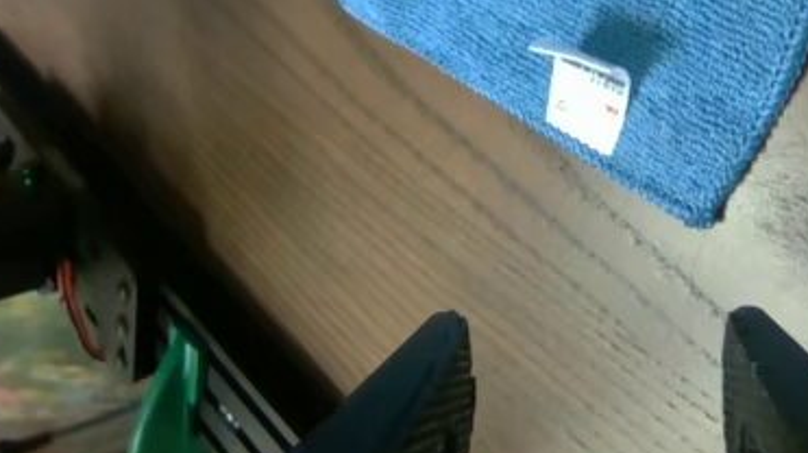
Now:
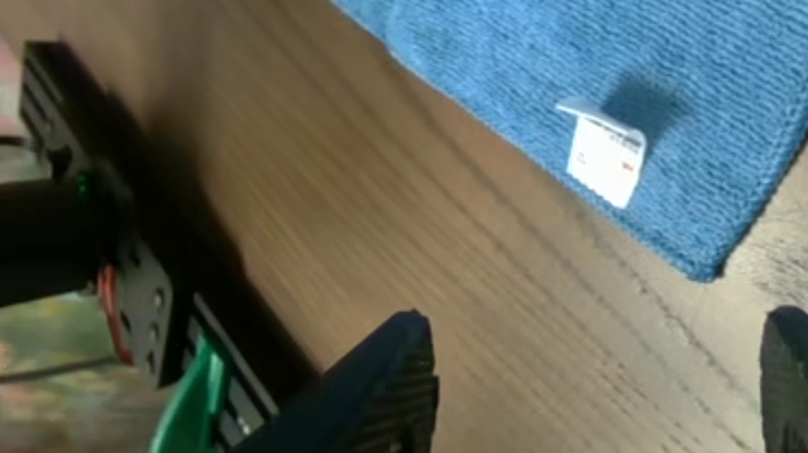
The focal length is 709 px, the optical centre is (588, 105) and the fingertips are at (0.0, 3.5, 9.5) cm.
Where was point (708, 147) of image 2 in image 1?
[700, 80]
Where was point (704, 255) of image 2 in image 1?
[702, 199]
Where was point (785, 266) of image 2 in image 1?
[791, 204]
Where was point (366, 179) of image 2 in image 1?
[331, 146]
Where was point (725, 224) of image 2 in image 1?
[723, 163]
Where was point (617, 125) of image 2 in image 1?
[597, 63]
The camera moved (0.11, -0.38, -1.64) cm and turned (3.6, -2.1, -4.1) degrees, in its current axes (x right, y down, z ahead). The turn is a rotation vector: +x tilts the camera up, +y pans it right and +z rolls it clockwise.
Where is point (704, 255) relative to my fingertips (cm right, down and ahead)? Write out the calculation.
Match in image 1: (702, 199)
Lens distortion: small
With the camera's turn undone = (702, 199) rotated by (-3.6, 2.1, 4.1) degrees = (721, 255)
Disparity in x = 721 − 704 = 17 px
Pixels from centre = 721 − 588 = 133 px
Depth = (focal length × move right − pixels from centre × move ahead) / disparity = (709 × 0.11 − 133 × (-1.64)) / 17 = (77.99 − (-218.12)) / 17 = 296.11 / 17 = 17.4 cm
Right of the camera = (x − centre x) × depth / focal length = (704 − 588) × 17.4 / 709 = 2.8 cm
Down from the camera = (y − centre y) × depth / focal length = (255 − 105) × 17.4 / 709 = 3.7 cm
Offset = (right, down, depth) − fingertips = (2.8, 3.7, 17.4) − (0.0, 3.5, 9.5) = (2.8, 0.2, 7.9) cm
Is that point where the fingertips would close? no
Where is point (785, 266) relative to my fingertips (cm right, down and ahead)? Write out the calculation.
Match in image 1: (791, 204)
Lens distortion: small
With the camera's turn undone = (791, 204) rotated by (-3.6, 2.1, 4.1) degrees = (813, 267)
Disparity in x = 813 − 785 = 28 px
Pixels from centre = 813 − 588 = 225 px
Depth = (focal length × move right − pixels from centre × move ahead) / disparity = (709 × 0.11 − 225 × (-1.64)) / 28 = (77.99 − (-369)) / 28 = 446.99 / 28 = 16.0 cm
Right of the camera = (x − centre x) × depth / focal length = (785 − 588) × 16.0 / 709 = 4.4 cm
Down from the camera = (y − centre y) × depth / focal length = (266 − 105) × 16.0 / 709 = 3.6 cm
Offset = (right, down, depth) − fingertips = (4.4, 3.6, 16.0) − (0.0, 3.5, 9.5) = (4.4, 0.1, 6.5) cm
Is that point where the fingertips would close? no
